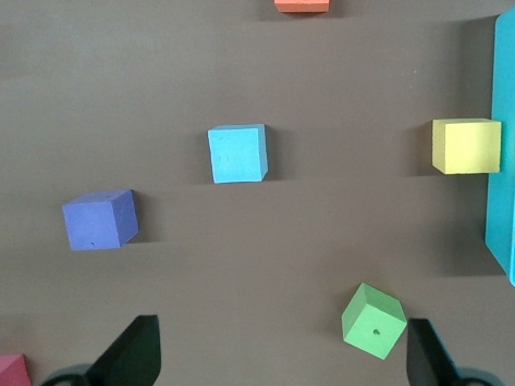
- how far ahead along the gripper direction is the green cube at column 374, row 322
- 34.5 centimeters.
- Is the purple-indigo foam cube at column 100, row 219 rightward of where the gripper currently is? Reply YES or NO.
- NO.
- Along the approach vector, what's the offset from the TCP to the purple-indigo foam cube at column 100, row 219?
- 34.0 centimeters.
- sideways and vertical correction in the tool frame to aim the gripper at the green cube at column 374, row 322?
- Right 8.8 centimeters and down 16.7 centimeters.
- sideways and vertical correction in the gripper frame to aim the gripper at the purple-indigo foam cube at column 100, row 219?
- Left 24.3 centimeters and down 3.3 centimeters.
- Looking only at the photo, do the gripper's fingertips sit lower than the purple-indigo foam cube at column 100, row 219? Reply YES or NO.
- YES.
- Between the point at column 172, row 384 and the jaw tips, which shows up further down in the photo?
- The point at column 172, row 384.
